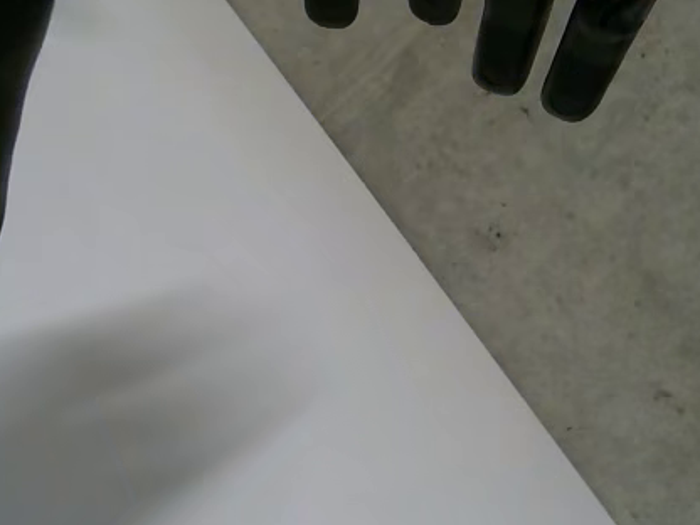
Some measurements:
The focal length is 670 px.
Say the depth of the point at (566,352).
63.4 centimetres from the camera.
Say the depth of the point at (589,303).
62.0 centimetres from the camera.
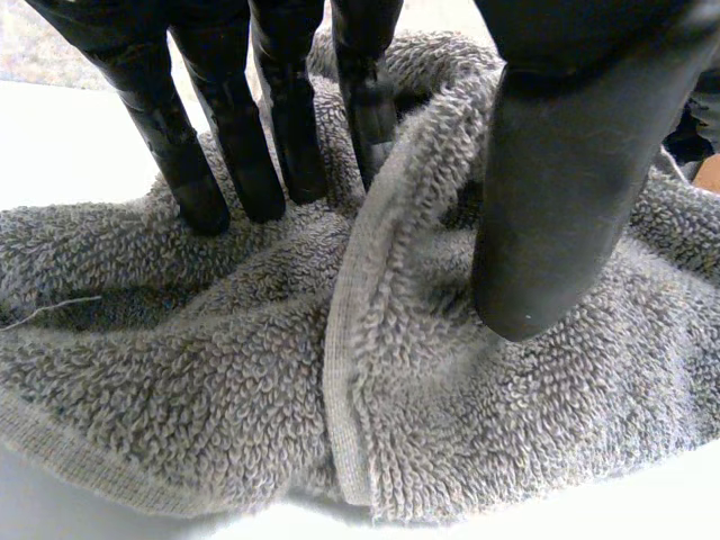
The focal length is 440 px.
Say the depth of the point at (47,111).
46.5 centimetres from the camera.
Say the depth of the point at (44,32).
52.2 centimetres from the camera.
